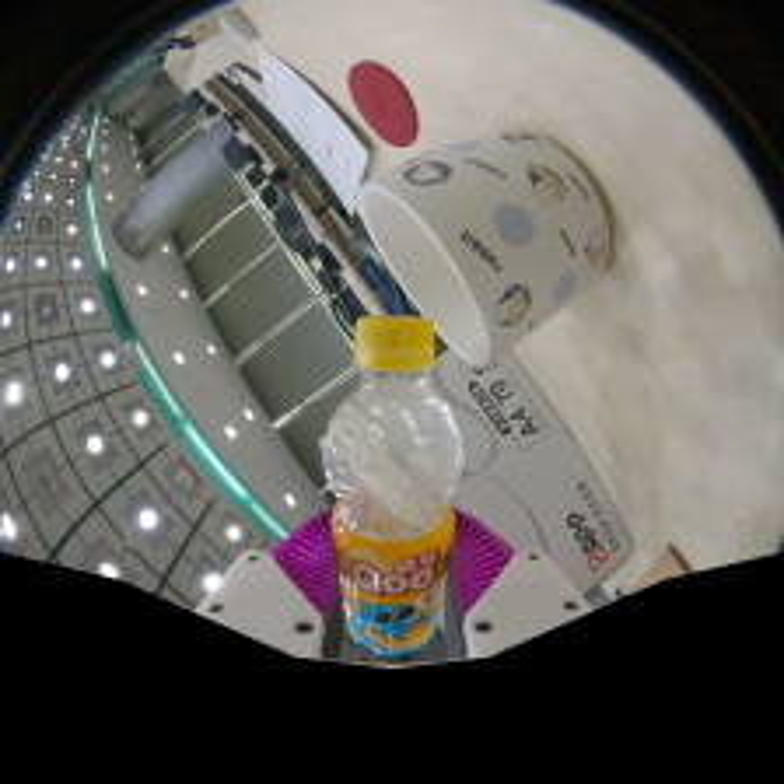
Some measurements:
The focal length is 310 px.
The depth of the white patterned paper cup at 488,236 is 7.6 cm.
